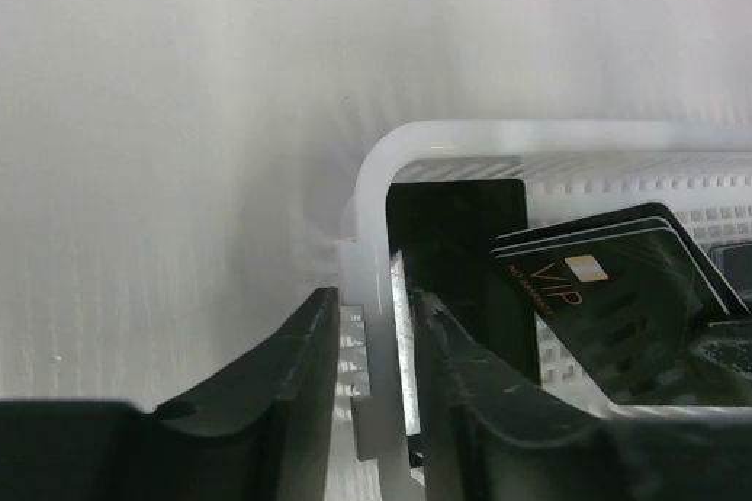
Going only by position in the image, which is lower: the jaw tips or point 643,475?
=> point 643,475
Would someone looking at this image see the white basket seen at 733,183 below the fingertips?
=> no
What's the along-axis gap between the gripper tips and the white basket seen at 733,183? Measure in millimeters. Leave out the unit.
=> 94
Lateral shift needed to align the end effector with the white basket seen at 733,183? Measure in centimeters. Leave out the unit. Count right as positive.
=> 15.6
